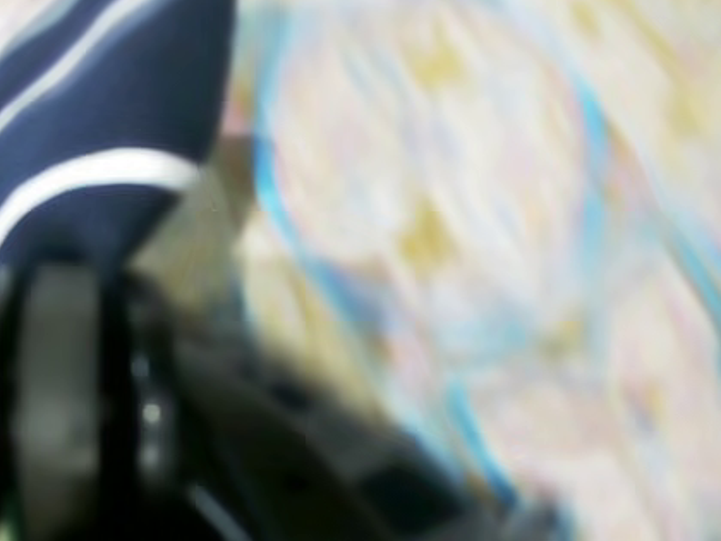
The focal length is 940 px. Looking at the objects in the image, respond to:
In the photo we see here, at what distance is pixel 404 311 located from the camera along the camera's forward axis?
225mm

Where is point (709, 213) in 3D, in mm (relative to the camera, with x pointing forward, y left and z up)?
(262, -80, 12)

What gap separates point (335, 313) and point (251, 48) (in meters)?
0.064

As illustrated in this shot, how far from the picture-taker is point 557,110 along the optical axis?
25.2 cm

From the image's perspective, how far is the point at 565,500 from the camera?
0.229 metres

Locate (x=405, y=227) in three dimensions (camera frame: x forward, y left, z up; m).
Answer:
(0.230, -0.009, 0.009)

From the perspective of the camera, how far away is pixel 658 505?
9.38 inches

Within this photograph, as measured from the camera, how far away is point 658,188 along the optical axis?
0.258 meters

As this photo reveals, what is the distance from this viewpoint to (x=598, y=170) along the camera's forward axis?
0.253 meters

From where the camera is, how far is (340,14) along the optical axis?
235 mm

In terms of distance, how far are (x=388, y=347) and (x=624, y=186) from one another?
73mm

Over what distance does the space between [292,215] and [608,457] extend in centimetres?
9.1

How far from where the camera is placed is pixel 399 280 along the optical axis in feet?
0.742

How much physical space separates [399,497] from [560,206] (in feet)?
0.263

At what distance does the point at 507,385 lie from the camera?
9.07 inches

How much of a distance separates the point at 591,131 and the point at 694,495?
8.9 cm

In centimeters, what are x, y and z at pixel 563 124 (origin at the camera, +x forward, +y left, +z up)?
(25.2, -4.5, 3.3)
